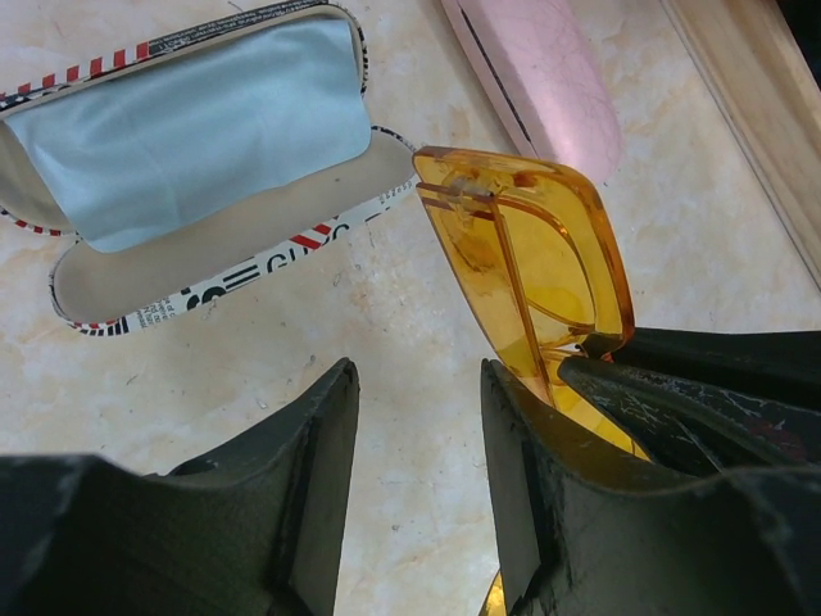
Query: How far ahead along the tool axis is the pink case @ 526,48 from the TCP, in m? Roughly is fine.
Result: 0.18 meters
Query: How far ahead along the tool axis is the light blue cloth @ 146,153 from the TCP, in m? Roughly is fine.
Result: 0.09 meters
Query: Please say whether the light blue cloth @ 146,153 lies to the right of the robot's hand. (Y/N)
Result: N
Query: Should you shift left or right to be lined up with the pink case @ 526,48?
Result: right
